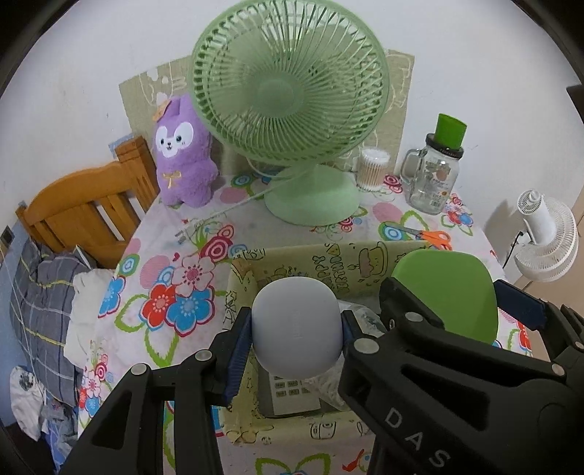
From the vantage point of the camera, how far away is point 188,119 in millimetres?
310

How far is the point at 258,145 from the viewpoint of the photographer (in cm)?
22.7

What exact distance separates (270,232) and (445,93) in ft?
1.532

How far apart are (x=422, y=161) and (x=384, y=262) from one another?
9.32 inches

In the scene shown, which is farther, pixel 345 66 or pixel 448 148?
pixel 448 148

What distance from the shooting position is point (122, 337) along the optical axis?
0.771 ft

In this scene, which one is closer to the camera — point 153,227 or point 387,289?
point 387,289

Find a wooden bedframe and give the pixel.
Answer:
(84, 208)

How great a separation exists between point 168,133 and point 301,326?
15.80 inches

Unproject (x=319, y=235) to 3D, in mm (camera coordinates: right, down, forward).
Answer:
(38, -30, 342)

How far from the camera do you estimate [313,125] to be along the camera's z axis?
0.196m

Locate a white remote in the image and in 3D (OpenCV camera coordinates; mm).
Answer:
[288,394], at (-6, 129, 181)

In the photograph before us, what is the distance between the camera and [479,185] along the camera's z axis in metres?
0.462

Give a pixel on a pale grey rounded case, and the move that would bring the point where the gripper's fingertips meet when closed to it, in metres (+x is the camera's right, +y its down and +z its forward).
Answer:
[296,327], offset (0.001, -0.001, -0.029)

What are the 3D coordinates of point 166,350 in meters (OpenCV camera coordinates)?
(-0.161, 0.119, 0.231)

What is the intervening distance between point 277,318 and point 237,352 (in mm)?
30

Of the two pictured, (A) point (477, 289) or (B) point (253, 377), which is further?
(B) point (253, 377)

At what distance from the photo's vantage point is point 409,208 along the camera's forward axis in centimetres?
38.3

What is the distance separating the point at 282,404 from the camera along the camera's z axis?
0.175 metres

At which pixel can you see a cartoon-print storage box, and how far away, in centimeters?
(292,257), 20.2 centimeters

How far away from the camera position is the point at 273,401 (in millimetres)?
178
